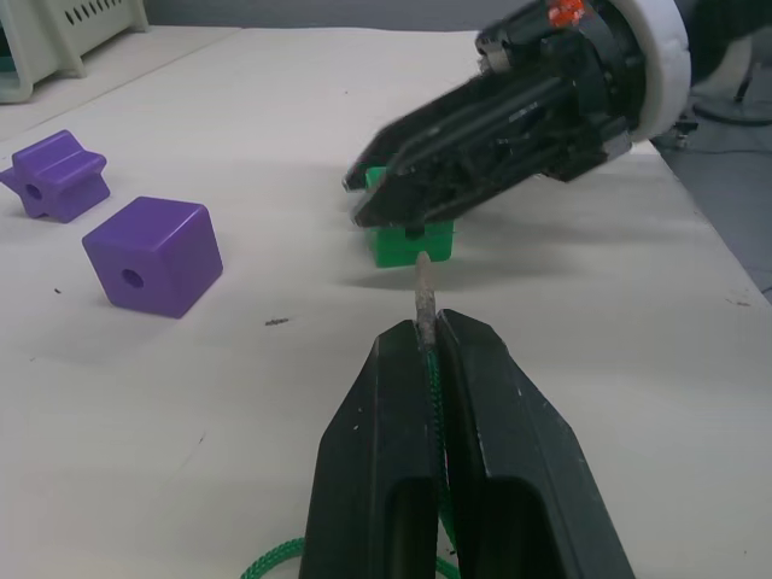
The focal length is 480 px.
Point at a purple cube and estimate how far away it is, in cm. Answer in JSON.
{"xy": [153, 253], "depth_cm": 14.7}
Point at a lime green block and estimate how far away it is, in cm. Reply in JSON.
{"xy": [395, 250], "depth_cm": 17.7}
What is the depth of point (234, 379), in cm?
13.7
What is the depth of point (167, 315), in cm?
15.9
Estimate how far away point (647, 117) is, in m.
0.161
